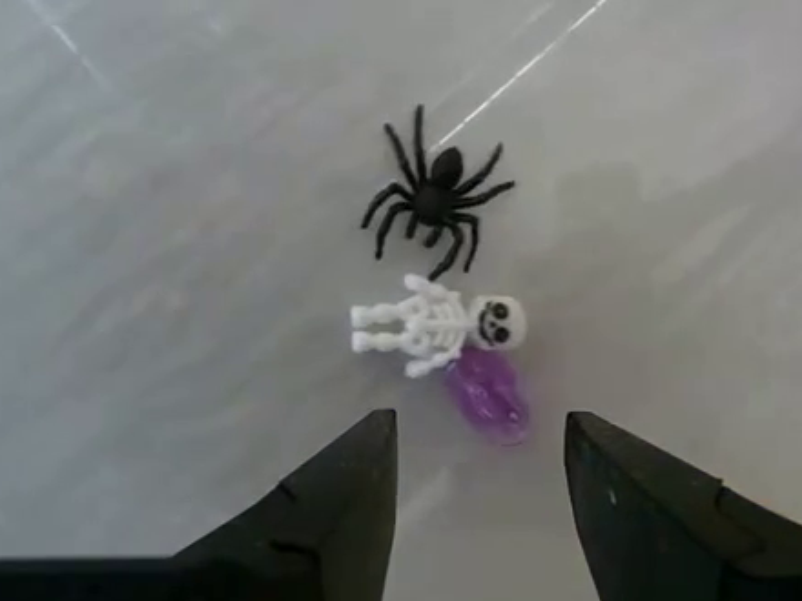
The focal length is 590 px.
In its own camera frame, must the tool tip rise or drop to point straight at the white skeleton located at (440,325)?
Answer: up
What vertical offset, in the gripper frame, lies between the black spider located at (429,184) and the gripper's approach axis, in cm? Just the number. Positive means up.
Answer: 4.3
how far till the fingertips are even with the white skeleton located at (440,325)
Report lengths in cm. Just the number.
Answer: 1.3
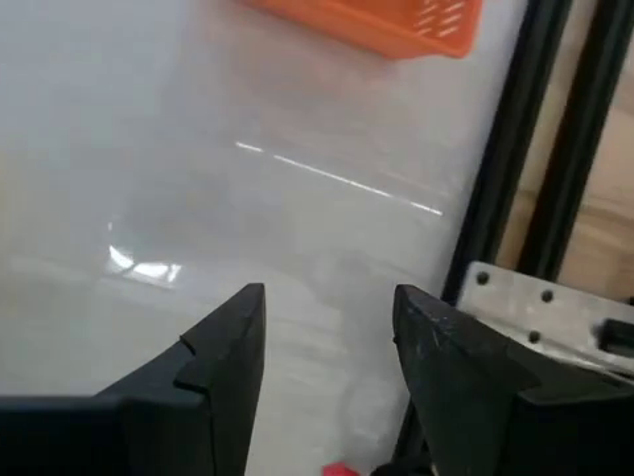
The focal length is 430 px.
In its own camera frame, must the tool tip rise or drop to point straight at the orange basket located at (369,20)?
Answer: up
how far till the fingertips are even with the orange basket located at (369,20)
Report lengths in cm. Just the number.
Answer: 14.3
